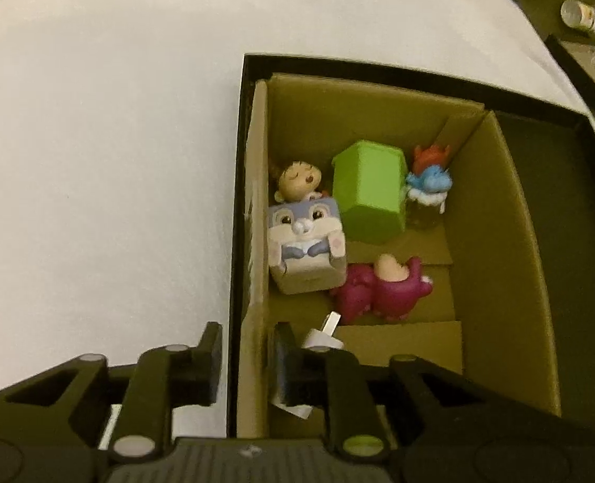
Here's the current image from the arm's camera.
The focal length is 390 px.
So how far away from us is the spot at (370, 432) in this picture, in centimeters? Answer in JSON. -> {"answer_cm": 6.5}
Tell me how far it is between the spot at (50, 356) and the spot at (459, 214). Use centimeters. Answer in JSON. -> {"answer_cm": 31.1}
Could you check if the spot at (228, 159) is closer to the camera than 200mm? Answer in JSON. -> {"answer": false}
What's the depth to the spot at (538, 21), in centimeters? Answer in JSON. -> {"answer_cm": 58.4}
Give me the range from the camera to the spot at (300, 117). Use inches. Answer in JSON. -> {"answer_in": 9.8}
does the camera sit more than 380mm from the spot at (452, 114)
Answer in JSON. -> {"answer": false}
